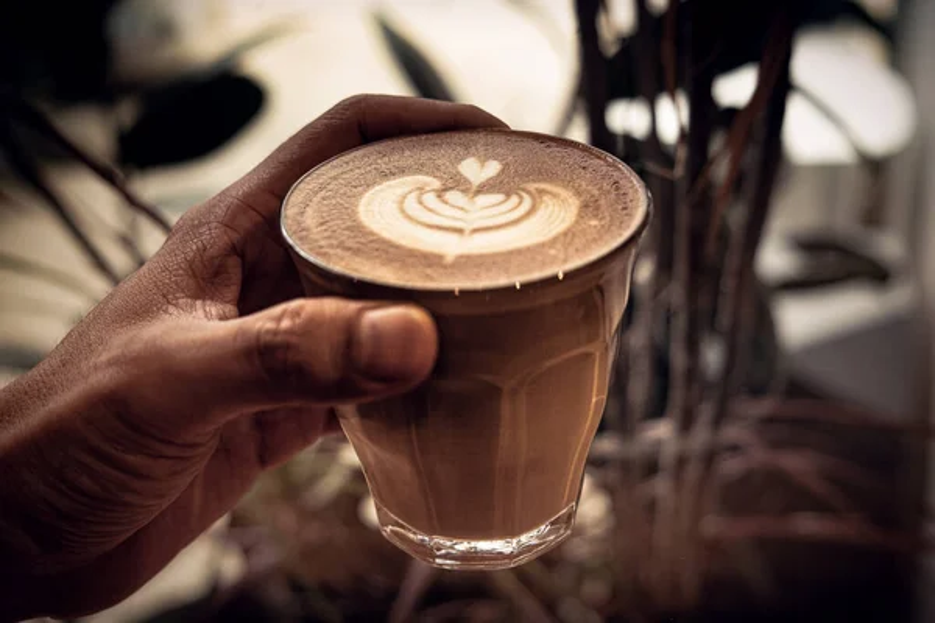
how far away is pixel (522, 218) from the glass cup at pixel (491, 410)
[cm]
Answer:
~4.4 centimeters.
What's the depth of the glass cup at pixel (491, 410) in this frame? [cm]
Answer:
~29.6 centimeters.
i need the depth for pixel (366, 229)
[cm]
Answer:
~30.3 centimeters.
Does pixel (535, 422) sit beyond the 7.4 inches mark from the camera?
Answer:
Yes.
